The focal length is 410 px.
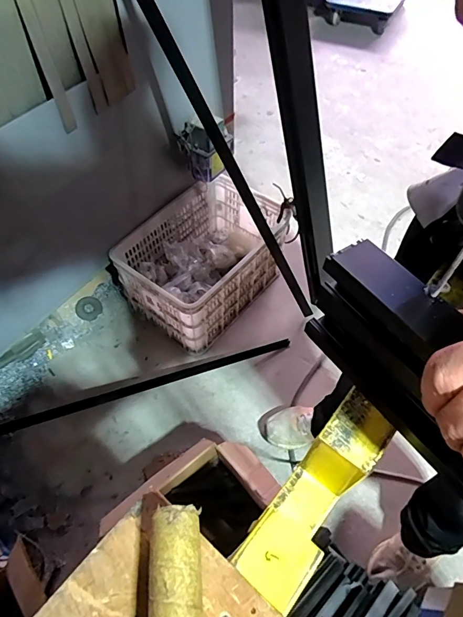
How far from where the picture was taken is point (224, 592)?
23.9cm

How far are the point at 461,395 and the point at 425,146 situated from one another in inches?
85.19

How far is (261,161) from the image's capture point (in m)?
1.902

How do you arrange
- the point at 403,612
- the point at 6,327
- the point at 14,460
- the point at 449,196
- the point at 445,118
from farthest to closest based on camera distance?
1. the point at 445,118
2. the point at 14,460
3. the point at 6,327
4. the point at 403,612
5. the point at 449,196

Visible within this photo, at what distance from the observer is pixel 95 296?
149.2 cm

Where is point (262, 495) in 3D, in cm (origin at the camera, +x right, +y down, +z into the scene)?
(6.7, 40.5, 88.1)

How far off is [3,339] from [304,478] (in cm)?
101.4

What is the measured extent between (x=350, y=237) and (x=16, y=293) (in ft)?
4.082

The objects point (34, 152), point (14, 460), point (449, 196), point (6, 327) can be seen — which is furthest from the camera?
point (14, 460)

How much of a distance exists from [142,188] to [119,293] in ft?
1.285

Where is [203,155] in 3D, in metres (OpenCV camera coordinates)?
(-0.087, -0.478, 1.265)

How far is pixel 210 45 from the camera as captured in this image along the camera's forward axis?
1.173 metres

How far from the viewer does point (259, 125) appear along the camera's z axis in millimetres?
2100

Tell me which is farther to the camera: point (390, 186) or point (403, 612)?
point (390, 186)

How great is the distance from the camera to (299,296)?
1428mm

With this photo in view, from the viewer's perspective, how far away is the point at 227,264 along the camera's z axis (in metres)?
1.503

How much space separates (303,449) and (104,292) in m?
0.888

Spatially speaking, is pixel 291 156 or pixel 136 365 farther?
pixel 136 365

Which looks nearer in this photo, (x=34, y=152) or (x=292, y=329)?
(x=34, y=152)

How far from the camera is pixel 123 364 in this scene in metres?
1.372

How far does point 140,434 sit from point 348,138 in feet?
5.535

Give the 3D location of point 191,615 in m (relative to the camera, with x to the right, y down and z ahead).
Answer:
(-0.021, 0.158, 0.209)

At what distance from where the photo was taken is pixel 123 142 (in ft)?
3.919
